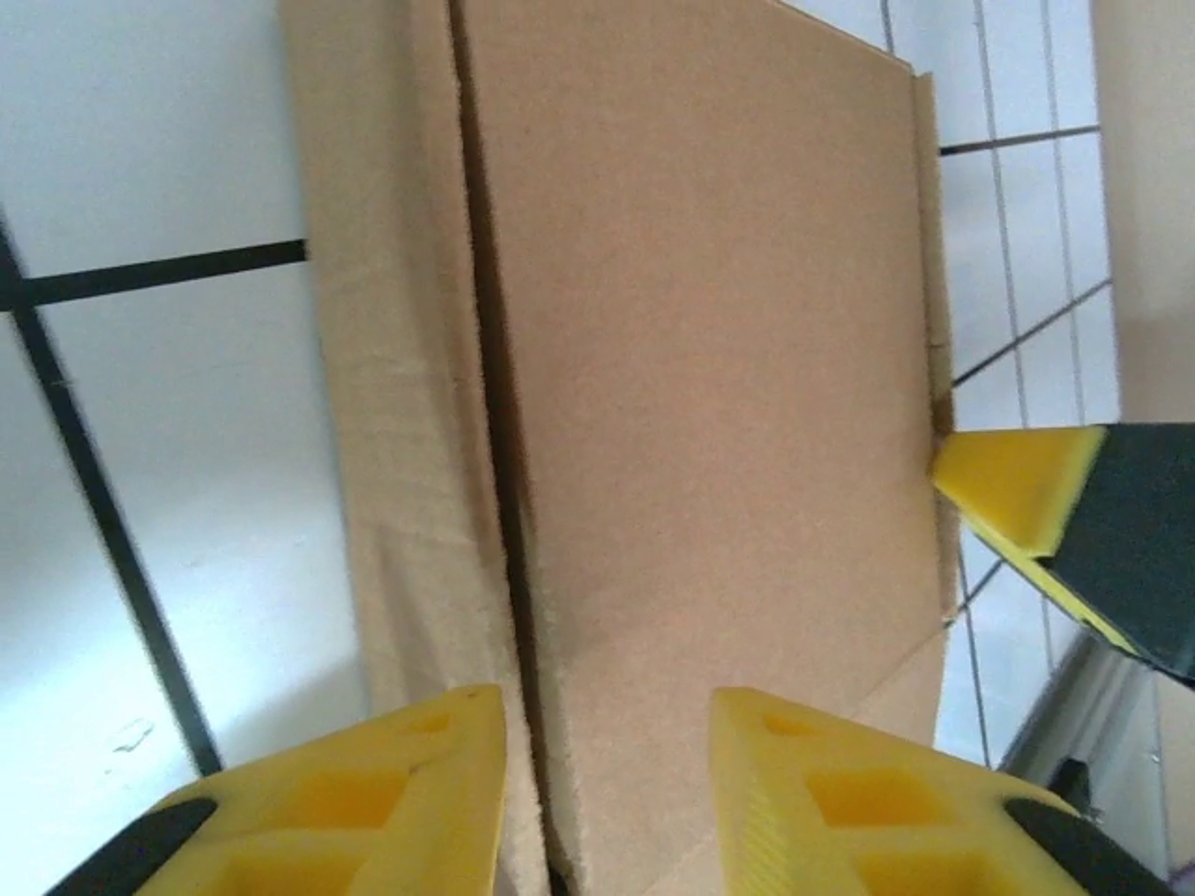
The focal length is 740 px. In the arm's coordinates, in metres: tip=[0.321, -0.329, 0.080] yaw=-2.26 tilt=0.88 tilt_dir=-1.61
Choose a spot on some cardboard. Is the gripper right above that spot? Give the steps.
Cardboard: at (370, 60)
Spot straight below the gripper: (469, 673)
Error right in the image ~ -0.018 m
Error up in the image ~ 0.091 m
Image right, in the arm's axes = (cos(yaw), sin(yaw)) = (cos(-2.26), sin(-2.26)) = (-0.636, -0.772)
Image up, in the arm's axes = (-sin(yaw), cos(yaw)) = (0.772, -0.636)
Move = error right * image right + error up * image up = -0.018 * (-0.636, -0.772) + 0.091 * (0.772, -0.636) = (0.082, -0.044) m
New position = tip + move = (0.321, -0.329) + (0.082, -0.044) = (0.403, -0.373) m
Distance to move = sqrt(0.082**2 + (-0.044)**2) = 0.093 m
Lined up (within 0.02 m)? 0.093 >= 0.02, so no
